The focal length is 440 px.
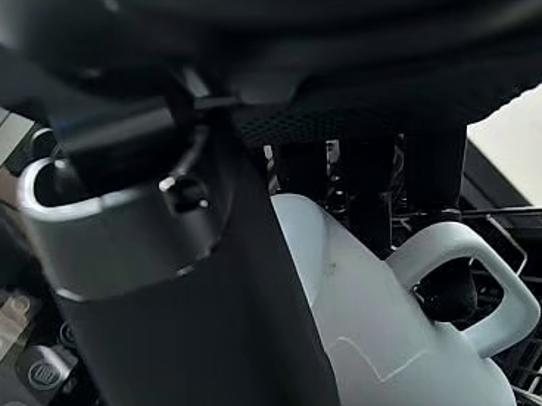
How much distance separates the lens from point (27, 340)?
8.03 inches

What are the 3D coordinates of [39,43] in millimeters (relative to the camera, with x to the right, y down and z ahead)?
(-23, -16, 51)

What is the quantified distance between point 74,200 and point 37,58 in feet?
0.05

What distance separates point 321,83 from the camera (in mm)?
55

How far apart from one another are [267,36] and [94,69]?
1.9cm

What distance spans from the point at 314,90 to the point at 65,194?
0.03 meters

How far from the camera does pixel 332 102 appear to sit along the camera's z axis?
6.4 centimetres

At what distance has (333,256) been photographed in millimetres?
101

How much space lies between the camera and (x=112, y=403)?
61mm

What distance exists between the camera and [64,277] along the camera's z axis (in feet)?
0.18

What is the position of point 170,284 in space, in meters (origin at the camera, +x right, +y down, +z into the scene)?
(-0.012, 0.010, 0.054)

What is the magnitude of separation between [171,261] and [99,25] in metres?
0.03

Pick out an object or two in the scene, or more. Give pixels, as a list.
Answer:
- mug [408, 394]

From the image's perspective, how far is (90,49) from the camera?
0.05m

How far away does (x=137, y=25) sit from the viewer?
0.05m

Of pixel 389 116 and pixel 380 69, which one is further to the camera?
pixel 389 116

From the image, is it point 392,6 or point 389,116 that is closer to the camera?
point 392,6

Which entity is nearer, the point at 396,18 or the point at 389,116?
the point at 396,18
